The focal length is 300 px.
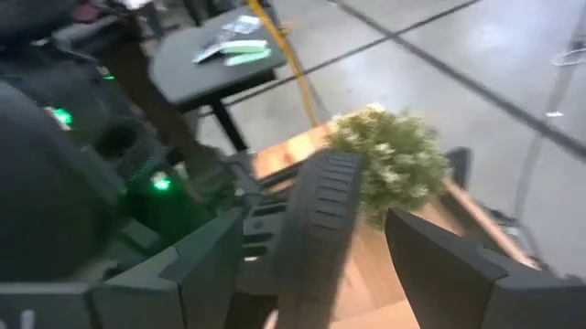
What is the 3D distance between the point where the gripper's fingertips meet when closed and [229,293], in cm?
4.1

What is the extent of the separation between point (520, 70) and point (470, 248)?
244.2 centimetres

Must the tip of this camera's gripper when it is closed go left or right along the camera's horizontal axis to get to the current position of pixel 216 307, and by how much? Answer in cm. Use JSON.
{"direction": "left", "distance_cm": 3.0}

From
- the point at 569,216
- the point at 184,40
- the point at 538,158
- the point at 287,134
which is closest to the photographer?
the point at 184,40

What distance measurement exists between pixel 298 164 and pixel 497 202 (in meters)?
1.18

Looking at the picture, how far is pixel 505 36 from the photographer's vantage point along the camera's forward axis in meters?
2.23

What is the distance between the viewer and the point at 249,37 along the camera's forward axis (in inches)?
32.34

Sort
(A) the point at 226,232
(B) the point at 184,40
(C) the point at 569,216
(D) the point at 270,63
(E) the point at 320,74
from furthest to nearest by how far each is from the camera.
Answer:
1. (E) the point at 320,74
2. (C) the point at 569,216
3. (B) the point at 184,40
4. (D) the point at 270,63
5. (A) the point at 226,232

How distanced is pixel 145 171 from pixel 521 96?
2.21 m

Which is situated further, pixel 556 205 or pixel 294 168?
pixel 556 205

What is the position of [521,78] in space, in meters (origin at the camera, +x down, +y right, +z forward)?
(-0.568, 1.469, 1.872)

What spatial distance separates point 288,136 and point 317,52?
49.66 inches

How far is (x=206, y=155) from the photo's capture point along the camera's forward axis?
1.692 ft

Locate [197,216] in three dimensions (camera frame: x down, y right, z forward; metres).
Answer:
(0.033, -0.063, 0.196)

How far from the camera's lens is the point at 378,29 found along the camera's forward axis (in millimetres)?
2907

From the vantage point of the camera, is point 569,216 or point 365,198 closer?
point 365,198

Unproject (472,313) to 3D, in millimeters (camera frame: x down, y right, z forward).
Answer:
(32, 40, 65)

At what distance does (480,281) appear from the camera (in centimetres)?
6.2

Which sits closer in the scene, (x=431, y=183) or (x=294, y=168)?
(x=431, y=183)

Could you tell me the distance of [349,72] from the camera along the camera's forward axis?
2.53 metres

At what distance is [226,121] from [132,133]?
1.35 m

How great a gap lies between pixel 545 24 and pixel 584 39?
0.33 metres

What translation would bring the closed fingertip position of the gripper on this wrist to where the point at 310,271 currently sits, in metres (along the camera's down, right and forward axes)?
(0.026, -0.002, 0.015)

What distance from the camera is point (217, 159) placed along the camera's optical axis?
53.4 cm

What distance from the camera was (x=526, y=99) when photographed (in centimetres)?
173.9

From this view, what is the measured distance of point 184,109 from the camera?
0.80m

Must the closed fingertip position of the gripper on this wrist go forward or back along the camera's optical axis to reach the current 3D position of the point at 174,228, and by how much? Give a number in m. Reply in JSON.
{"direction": "forward", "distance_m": 0.070}
